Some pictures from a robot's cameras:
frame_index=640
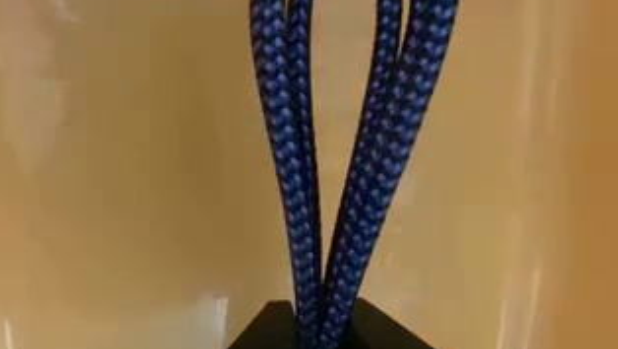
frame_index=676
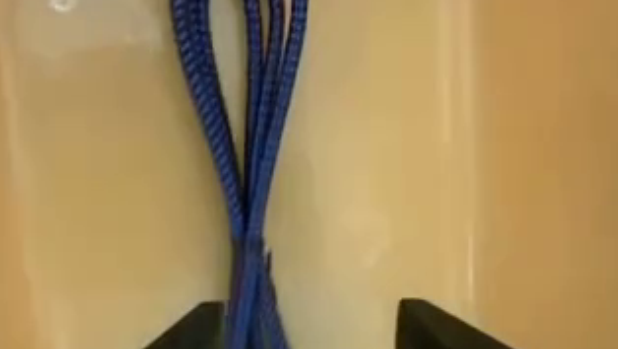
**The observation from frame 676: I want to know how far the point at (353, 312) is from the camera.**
17.0 cm

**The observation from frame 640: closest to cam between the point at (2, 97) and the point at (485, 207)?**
the point at (2, 97)

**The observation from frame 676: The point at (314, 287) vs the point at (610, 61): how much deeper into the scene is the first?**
3.5 cm

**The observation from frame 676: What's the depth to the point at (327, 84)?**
16.2 cm

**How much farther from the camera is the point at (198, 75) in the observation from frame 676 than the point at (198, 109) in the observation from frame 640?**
2.8 cm

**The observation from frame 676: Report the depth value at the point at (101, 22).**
14.3 cm

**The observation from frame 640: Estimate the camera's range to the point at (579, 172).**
13.3 cm

